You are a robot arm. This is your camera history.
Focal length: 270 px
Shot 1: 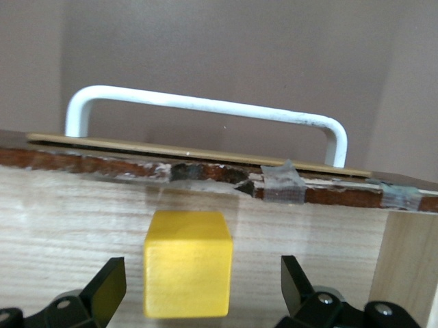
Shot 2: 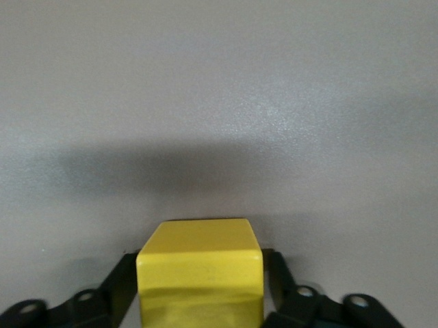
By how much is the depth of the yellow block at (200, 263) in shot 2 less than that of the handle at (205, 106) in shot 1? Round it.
0.05 m
